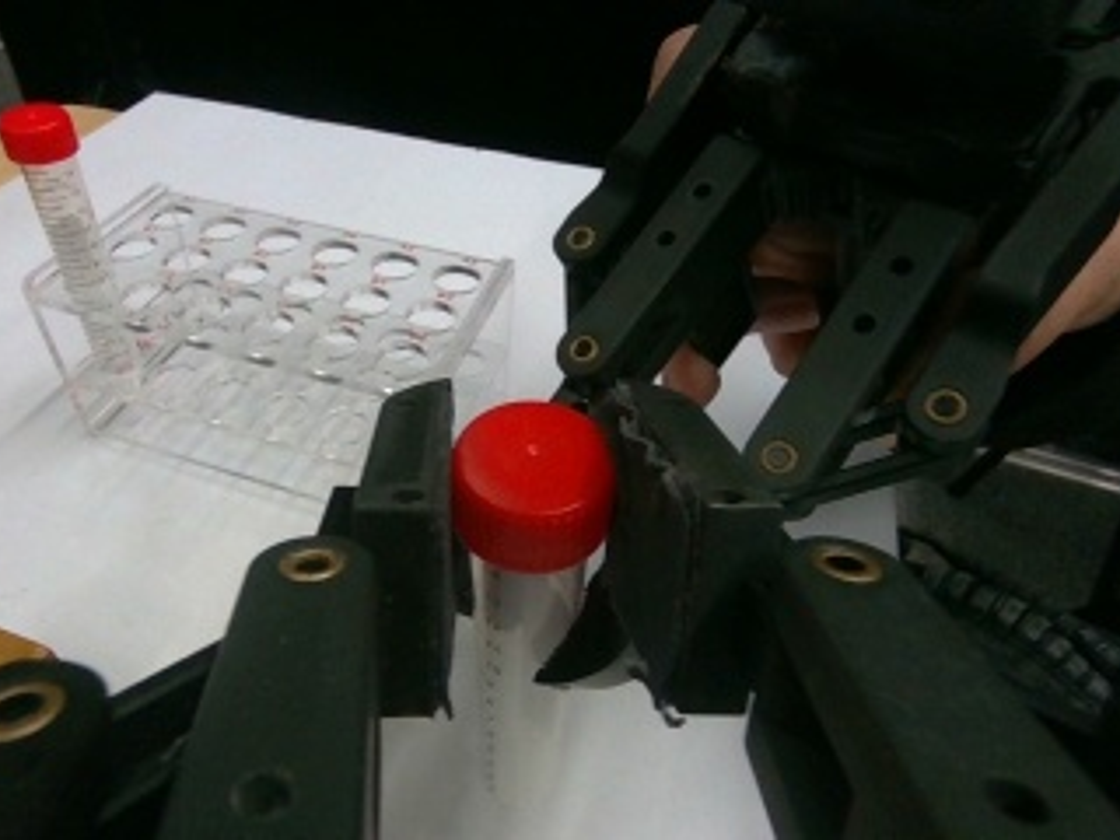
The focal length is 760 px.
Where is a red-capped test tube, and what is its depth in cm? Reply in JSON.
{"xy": [36, 131], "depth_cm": 22.4}
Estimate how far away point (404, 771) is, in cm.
21.7
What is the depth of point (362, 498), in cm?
7.4
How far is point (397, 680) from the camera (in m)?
0.078
